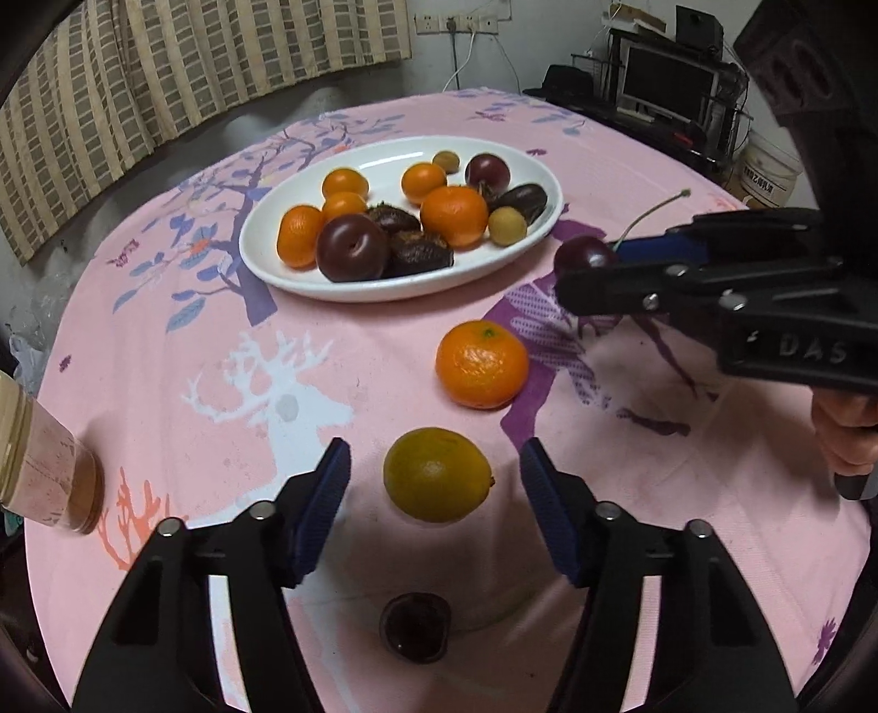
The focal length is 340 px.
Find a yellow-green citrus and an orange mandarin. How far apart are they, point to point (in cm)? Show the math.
Yellow-green citrus: pixel (436, 475), depth ≈ 11.2 cm
Orange mandarin: pixel (482, 363), depth ≈ 14.3 cm
Gap in the image plane ≈ 4.3 cm
Depth gap = 14.3 − 11.2 = 3.1 cm
Straight-line distance = √(gap in the image plane² + depth gap²) = √(4.3² + 3.1²) = 5.3 cm
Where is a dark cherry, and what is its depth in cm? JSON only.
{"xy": [584, 255], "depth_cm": 11.6}
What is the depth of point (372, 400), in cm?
16.6
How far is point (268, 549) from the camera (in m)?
0.063
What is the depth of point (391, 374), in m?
0.173
